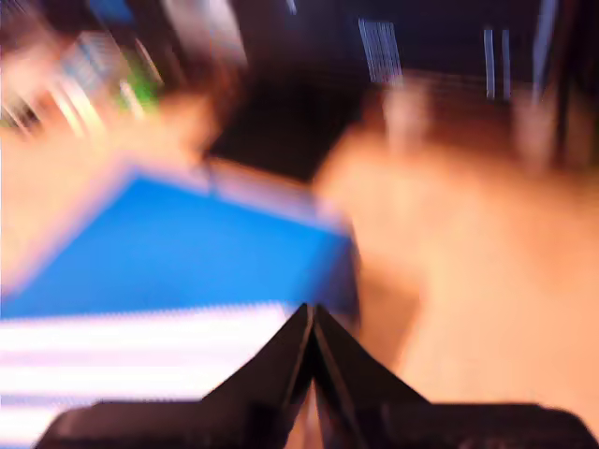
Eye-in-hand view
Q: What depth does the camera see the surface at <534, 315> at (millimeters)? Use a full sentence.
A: The surface at <534, 315> has a depth from the camera of 310 mm.
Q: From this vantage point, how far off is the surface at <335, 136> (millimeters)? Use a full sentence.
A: Measured from the camera, the surface at <335, 136> is 480 mm away.
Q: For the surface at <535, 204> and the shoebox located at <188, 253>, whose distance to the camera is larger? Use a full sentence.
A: Of the surface at <535, 204> and the shoebox located at <188, 253>, the more distant from the viewpoint is the surface at <535, 204>.
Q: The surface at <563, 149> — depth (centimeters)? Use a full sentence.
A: From where the picture was taken, the surface at <563, 149> is about 39.3 cm away.
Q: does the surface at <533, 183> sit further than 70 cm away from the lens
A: No.
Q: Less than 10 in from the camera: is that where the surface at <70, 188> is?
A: No.
